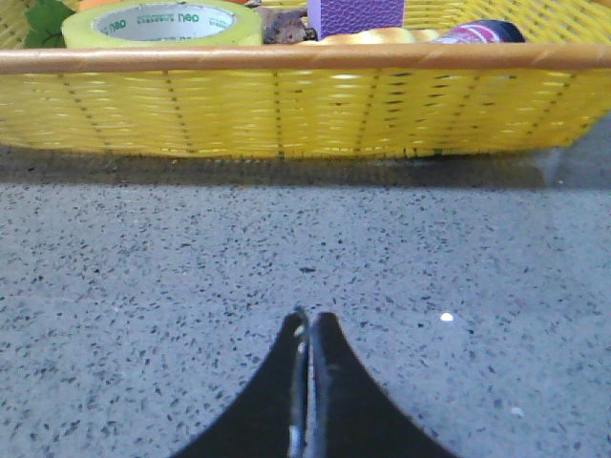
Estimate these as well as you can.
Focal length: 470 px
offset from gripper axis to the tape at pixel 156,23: 4 in to the left, 3 in up
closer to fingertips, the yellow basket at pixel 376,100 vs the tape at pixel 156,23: the yellow basket
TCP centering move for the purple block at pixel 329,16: 1 in to the right, 3 in up
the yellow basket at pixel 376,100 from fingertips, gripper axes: 1 in to the right, 2 in up, 4 in forward
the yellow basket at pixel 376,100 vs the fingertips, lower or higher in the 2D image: higher
